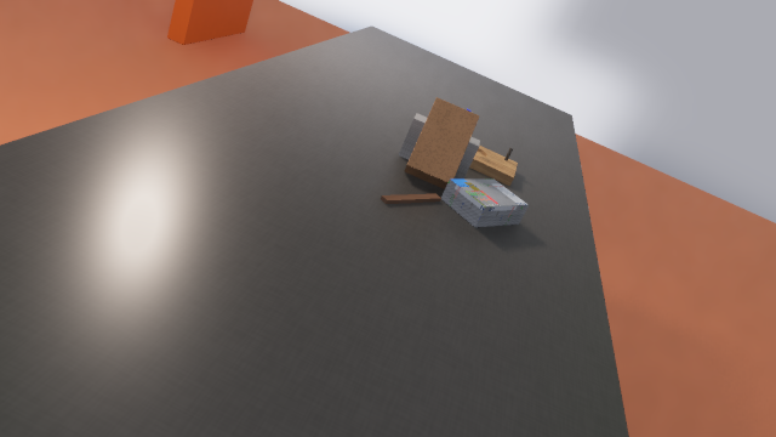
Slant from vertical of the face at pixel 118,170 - 90 degrees
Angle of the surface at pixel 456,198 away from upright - 0 degrees
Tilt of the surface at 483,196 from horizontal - 1 degree
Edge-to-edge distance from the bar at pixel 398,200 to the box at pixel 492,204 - 0.7 cm
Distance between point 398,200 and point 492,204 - 12.9 cm
